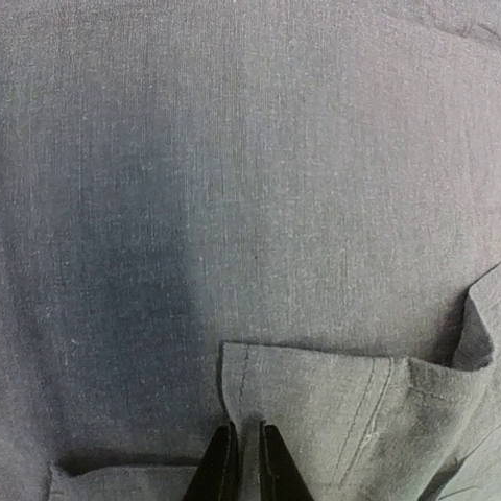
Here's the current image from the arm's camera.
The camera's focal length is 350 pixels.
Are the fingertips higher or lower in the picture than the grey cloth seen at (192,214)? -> In the picture, the fingertips appear lower than the grey cloth seen at (192,214).
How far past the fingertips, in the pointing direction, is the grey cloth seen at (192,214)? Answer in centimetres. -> Looking down the gripper's axis, the fingertips are behind the grey cloth seen at (192,214) by 3.1 centimetres.
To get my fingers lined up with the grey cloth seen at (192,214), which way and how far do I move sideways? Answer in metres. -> The TCP must translate sideways to align with the grey cloth seen at (192,214), by 0.016 metres to the left.
